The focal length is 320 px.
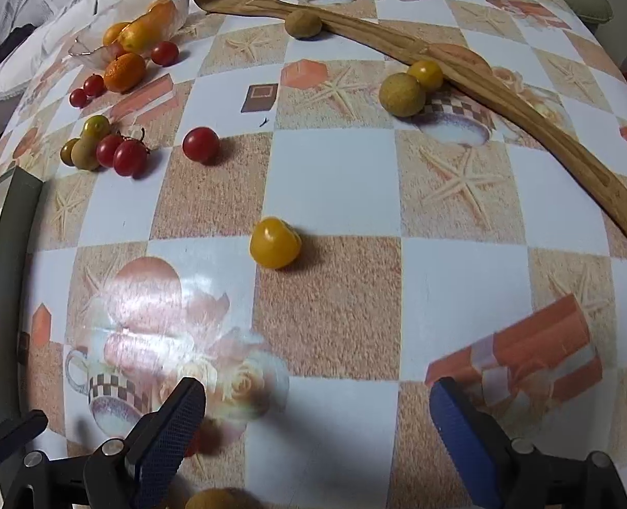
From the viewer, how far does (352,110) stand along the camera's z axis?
6.58 inches

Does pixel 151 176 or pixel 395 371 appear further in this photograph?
pixel 151 176

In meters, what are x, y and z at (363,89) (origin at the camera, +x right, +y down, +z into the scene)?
(0.029, -0.101, 0.171)

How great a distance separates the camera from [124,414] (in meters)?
0.132

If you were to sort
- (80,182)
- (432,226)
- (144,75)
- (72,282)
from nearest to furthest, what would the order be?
(432,226), (72,282), (80,182), (144,75)

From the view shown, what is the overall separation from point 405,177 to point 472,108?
0.072 metres

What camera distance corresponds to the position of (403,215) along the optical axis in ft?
0.473

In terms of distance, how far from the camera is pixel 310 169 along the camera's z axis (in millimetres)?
158

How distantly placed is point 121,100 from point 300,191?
0.629ft

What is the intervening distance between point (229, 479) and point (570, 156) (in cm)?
25.4

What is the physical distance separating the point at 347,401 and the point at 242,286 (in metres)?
0.070

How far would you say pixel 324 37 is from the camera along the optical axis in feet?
0.634

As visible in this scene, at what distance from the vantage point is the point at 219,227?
0.507ft

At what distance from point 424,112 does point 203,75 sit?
15.5 cm

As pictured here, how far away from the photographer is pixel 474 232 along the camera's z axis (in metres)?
0.137

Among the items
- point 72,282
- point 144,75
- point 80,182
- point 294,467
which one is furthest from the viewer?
point 144,75

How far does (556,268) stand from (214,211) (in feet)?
0.589

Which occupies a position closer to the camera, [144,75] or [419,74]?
[419,74]

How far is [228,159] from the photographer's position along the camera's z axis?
167 millimetres

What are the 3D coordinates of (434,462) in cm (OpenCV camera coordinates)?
(5.4, 8.9, 10.9)

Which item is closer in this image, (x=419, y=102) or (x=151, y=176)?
(x=419, y=102)

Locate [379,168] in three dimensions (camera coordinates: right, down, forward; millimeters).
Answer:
(33, -44, 153)

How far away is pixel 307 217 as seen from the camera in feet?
0.492
